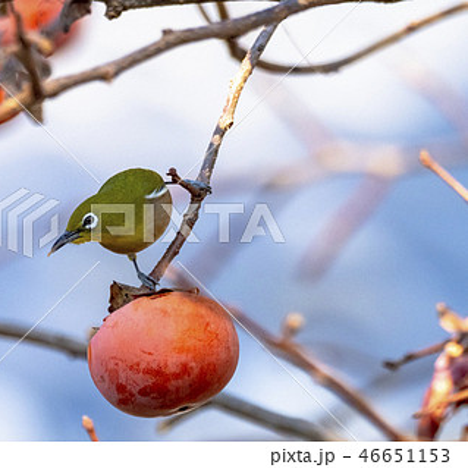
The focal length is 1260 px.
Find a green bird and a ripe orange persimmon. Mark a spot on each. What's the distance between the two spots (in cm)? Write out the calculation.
Green bird: at (122, 216), depth ≈ 66.0 cm
Ripe orange persimmon: at (163, 354), depth ≈ 51.5 cm
Difference across the image ≈ 6.1 cm
Depth difference = 66.0 − 51.5 = 14.5 cm
Distance = √(difference across the image² + depth difference²) = √(6.1² + 14.5²) = 15.7 cm
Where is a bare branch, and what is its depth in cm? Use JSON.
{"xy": [78, 351], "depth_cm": 69.7}
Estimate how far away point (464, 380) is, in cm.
51.2
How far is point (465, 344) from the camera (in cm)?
51.2
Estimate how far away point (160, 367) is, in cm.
51.4
